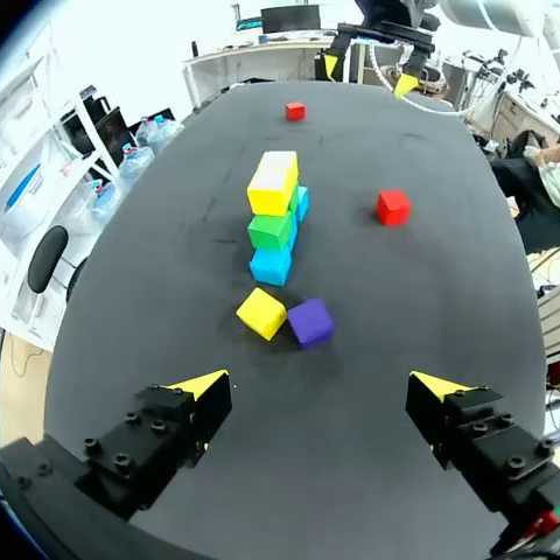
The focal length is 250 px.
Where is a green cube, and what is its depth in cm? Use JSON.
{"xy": [268, 232], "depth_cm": 20.4}
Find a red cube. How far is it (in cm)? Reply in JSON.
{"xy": [393, 204], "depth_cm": 25.8}
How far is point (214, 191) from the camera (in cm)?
31.4
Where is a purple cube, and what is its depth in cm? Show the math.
Location: (310, 320)
Opposite edges: (294, 331), (328, 314)
Size in pixels = sqrt((328 - 294)^2 + (331 - 314)^2) = 38 px
Actual size: about 3.1 cm
Depth = focal length * actual size / size in pixels = 250 * 3.1 / 38 = 20.4 cm
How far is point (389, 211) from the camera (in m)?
0.258
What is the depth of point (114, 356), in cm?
20.4
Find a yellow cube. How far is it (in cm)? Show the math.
Location: (261, 312)
Opposite edges: (251, 328), (273, 298)
Size in pixels = sqrt((273 - 251)^2 + (328 - 298)^2) = 37 px
Actual size: about 3.2 cm
Depth = focal length * actual size / size in pixels = 250 * 3.2 / 37 = 21.6 cm
